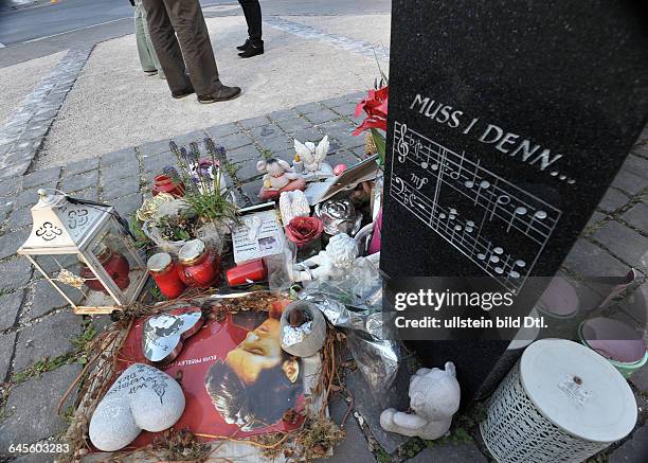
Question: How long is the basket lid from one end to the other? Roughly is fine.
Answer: About 18 cm.

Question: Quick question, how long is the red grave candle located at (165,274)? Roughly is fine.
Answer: About 10 cm.

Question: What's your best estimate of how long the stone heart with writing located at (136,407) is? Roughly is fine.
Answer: About 17 cm.

